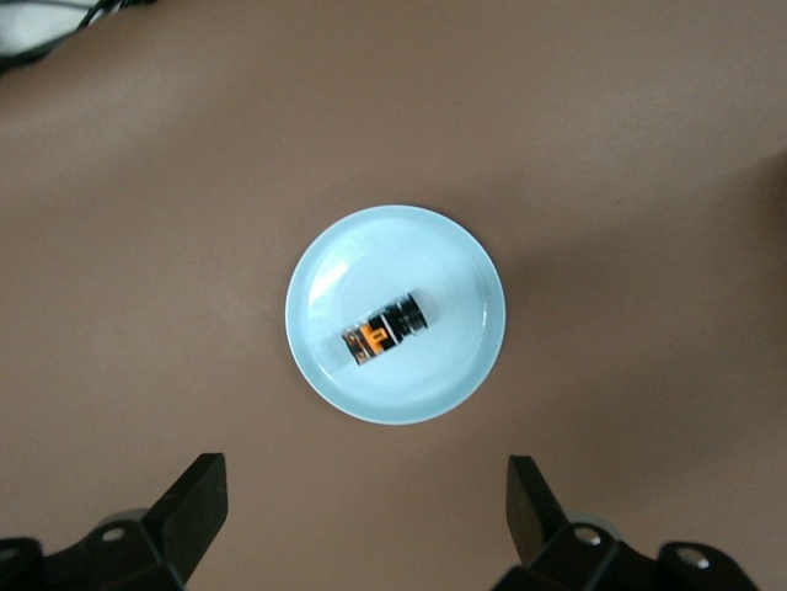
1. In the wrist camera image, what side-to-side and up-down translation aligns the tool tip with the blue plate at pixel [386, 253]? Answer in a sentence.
The move is 1 millimetre to the right and 81 millimetres up.
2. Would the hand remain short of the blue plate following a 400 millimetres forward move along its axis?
no
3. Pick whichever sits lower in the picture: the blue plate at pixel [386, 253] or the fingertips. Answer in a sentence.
In the picture, the fingertips appear lower than the blue plate at pixel [386, 253].
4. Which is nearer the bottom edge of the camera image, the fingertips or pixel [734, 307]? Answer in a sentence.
The fingertips are nearer the bottom of the camera image than pixel [734, 307].
